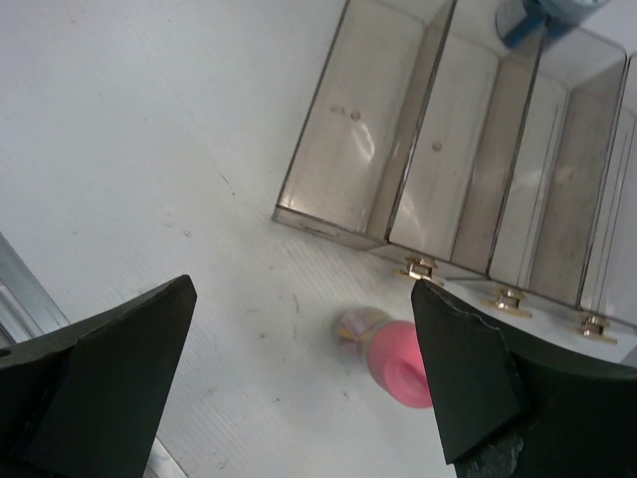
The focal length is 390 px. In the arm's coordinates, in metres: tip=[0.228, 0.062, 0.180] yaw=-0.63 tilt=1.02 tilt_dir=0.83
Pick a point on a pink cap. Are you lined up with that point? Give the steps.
Pink cap: pixel (394, 358)
Going straight down, the gripper lands at: (271, 290)
Offset right in the picture: about 0.053 m
Offset up in the picture: about -0.035 m
Picture right, in the arm's axes = (cos(yaw), sin(yaw)) = (cos(-0.63), sin(-0.63)) = (0.808, -0.589)
Picture up, in the arm's axes = (-sin(yaw), cos(yaw)) = (0.589, 0.808)
Move = offset right * picture right + offset up * picture up = 0.053 * (0.808, -0.589) + (-0.035) * (0.589, 0.808) = (0.022, -0.059) m
Goal = tip + move = (0.228, 0.062) + (0.022, -0.059) = (0.250, 0.003) m
Distance to move = sqrt(0.022^2 + (-0.059)^2) = 0.063 m
Lined up (within 0.02 m)? 0.063 >= 0.02, so no
